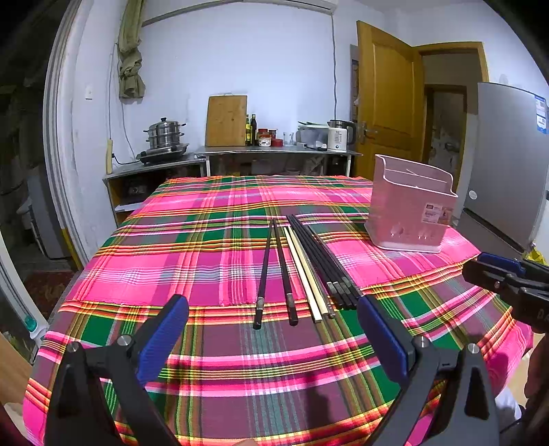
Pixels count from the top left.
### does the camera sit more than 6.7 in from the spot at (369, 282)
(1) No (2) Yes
2

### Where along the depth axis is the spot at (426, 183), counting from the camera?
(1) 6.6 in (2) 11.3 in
2

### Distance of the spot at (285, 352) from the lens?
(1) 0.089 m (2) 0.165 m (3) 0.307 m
2

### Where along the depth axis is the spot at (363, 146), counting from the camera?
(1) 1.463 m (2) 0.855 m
1

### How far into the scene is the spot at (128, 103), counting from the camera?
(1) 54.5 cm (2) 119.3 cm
2

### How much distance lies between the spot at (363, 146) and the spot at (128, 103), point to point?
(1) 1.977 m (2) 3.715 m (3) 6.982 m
1

